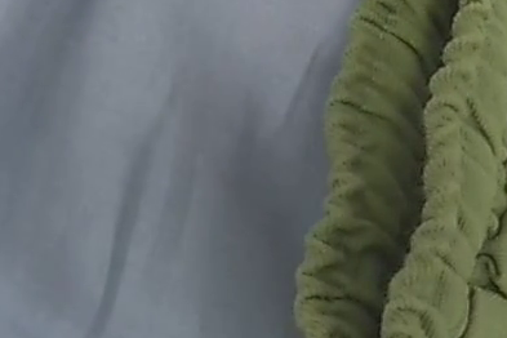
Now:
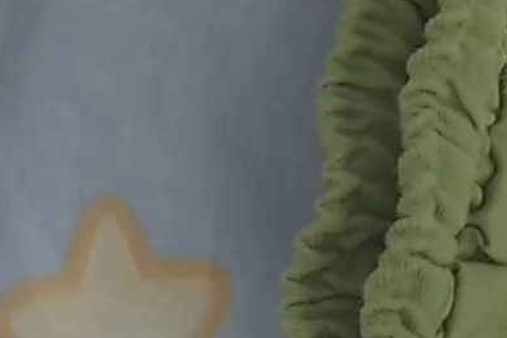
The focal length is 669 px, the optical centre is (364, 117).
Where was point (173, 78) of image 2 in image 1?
out of view
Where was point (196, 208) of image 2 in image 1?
out of view
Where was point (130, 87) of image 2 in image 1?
out of view
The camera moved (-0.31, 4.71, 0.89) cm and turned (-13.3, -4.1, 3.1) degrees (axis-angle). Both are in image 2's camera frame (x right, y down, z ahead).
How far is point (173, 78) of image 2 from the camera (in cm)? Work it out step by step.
In image 1: out of view, so can't triangulate
Depth ≈ 9.8 cm
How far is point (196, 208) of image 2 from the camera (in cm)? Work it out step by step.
In image 1: out of view, so can't triangulate
Depth ≈ 10.0 cm
